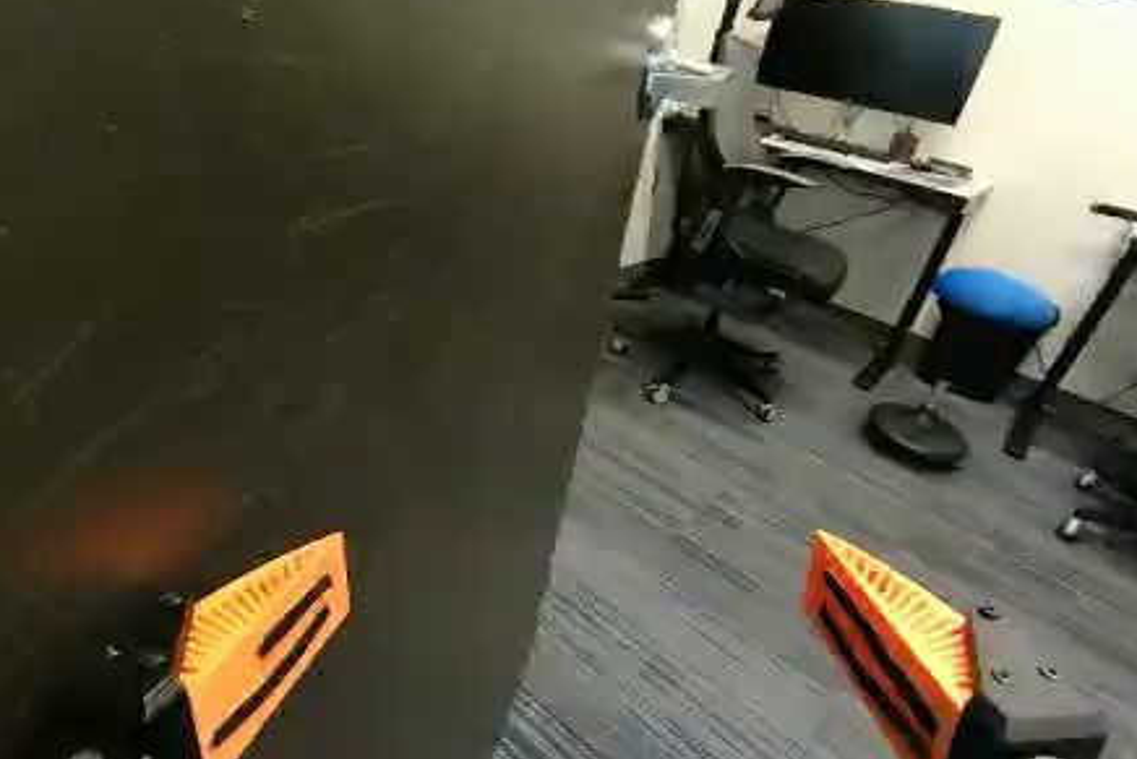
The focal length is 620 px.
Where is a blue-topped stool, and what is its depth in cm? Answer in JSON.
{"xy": [994, 316], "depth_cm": 169.8}
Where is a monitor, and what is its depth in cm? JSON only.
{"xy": [885, 56], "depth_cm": 232.2}
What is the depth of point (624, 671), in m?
1.188
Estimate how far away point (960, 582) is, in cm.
155.3
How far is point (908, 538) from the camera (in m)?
1.674
